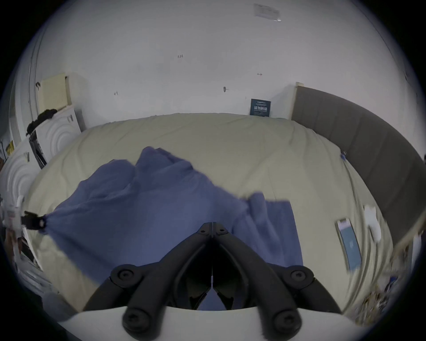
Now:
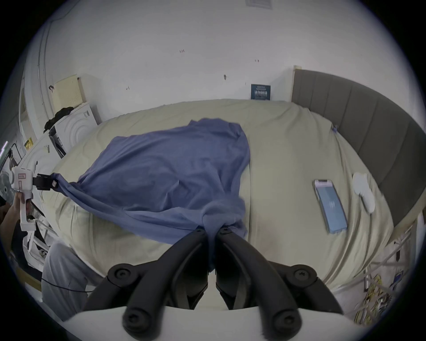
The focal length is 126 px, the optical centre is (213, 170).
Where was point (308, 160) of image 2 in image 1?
[328, 197]
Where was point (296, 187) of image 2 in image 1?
[322, 233]
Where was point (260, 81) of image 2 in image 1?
[261, 96]
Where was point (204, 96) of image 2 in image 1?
[199, 109]
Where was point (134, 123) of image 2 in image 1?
[120, 136]
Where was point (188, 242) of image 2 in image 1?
on the gripper
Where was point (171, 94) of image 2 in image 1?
[163, 104]
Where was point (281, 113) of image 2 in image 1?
[287, 135]
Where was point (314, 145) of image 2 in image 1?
[329, 177]
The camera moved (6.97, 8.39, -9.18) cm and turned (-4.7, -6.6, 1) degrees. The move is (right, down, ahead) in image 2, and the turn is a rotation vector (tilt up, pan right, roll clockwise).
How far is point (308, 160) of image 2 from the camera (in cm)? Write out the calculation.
Match in image 1: (328, 197)
Lens distortion: too large to triangulate
Depth ≈ 32.0 cm
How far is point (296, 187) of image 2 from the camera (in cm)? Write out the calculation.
Match in image 1: (322, 233)
Lens distortion: too large to triangulate
Depth ≈ 26.4 cm
